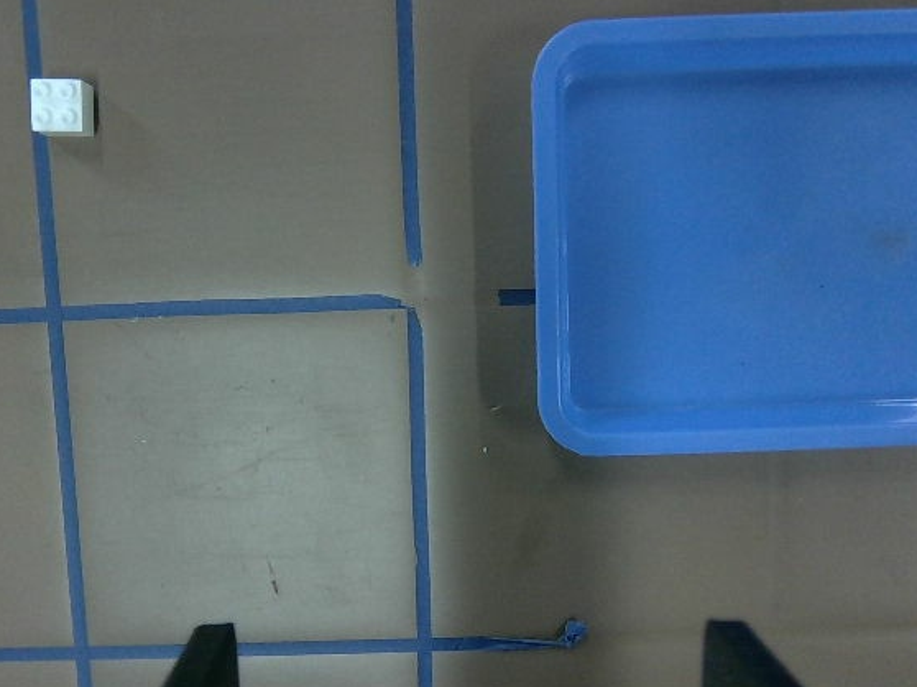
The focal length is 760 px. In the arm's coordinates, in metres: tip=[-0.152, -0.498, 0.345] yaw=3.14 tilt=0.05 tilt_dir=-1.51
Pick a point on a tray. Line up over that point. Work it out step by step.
Tray: pixel (737, 165)
Where the gripper would land: (439, 406)
Gap right in the picture ≈ 0.193 m
Gap up in the picture ≈ 0.153 m
Picture right, in the arm's axes = (cos(yaw), sin(yaw)) = (cos(3.14), sin(3.14)) = (-1.000, 0.002)
Picture up, in the arm's axes = (-sin(yaw), cos(yaw)) = (-0.002, -1.000)
Move = gap right × picture right + gap up × picture up = 0.193 × (-1.000, 0.002) + 0.153 × (-0.002, -1.000) = (-0.193, -0.153) m
New position = tip + move = (-0.152, -0.498) + (-0.193, -0.153) = (-0.345, -0.651) m
Distance to move = √((-0.193)² + (-0.153)²) = 0.246 m
Lined up already (within 0.02 m)? 0.246 ≥ 0.02, so no
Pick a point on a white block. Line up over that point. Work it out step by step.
White block: pixel (61, 102)
Where the gripper would land: (439, 406)
Gap right in the picture ≈ -0.232 m
Gap up in the picture ≈ 0.200 m
Picture right, in the arm's axes = (cos(yaw), sin(yaw)) = (cos(3.14), sin(3.14)) = (-1.000, 0.002)
Picture up, in the arm's axes = (-sin(yaw), cos(yaw)) = (-0.002, -1.000)
Move = gap right × picture right + gap up × picture up = -0.232 × (-1.000, 0.002) + 0.200 × (-0.002, -1.000) = (0.232, -0.200) m
New position = tip + move = (-0.152, -0.498) + (0.232, -0.200) = (0.080, -0.698) m
Distance to move = √(0.232² + (-0.200)²) = 0.306 m
Lined up already (within 0.02 m)? 0.306 ≥ 0.02, so no
